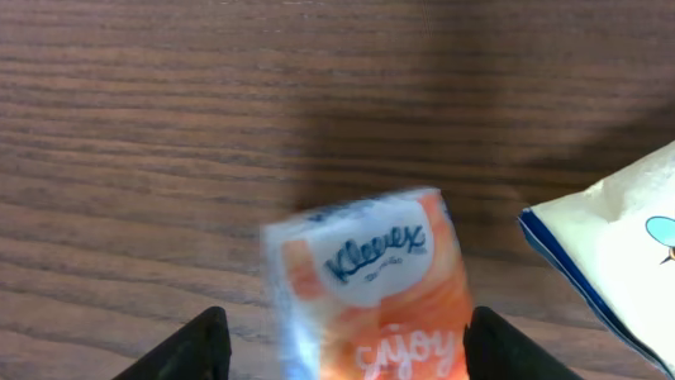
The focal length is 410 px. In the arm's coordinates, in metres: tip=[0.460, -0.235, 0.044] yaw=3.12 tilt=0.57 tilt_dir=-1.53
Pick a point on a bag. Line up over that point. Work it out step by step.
Bag: pixel (640, 237)
Spot straight below the gripper: (341, 319)
Offset right in the image ~ 0.082 m
Offset up in the image ~ 0.023 m
Image right, in the arm's axes = (cos(yaw), sin(yaw)) = (cos(3.12), sin(3.12)) = (-1.000, 0.022)
Image up, in the arm's axes = (-sin(yaw), cos(yaw)) = (-0.022, -1.000)
Move = offset right * image right + offset up * image up = 0.082 * (-1.000, 0.022) + 0.023 * (-0.022, -1.000) = (-0.083, -0.021) m
New position = tip + move = (0.460, -0.235) + (-0.083, -0.021) = (0.377, -0.256) m
Length of the move = sqrt((-0.083)**2 + (-0.021)**2) = 0.086 m
Already lined up (within 0.02 m)? 0.086 >= 0.02, so no
